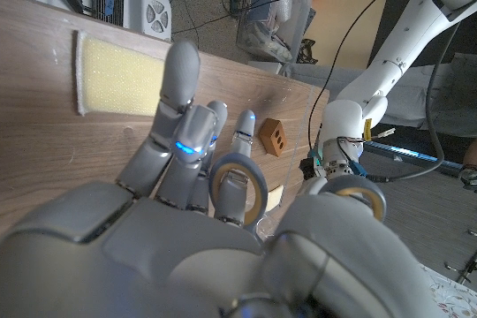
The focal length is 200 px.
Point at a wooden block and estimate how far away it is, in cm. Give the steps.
Position in the image: (272, 136)
Opposite edges: (266, 149), (280, 123)
Apparent size = sqrt((280 - 266)^2 + (149 - 123)^2) = 30 px
Physical size ≈ 7.8 cm
Depth = focal length * physical size / apparent size = 200 * 7.8 / 30 = 52.0 cm
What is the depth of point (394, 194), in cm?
163.4
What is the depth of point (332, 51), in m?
1.69
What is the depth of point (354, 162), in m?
0.32
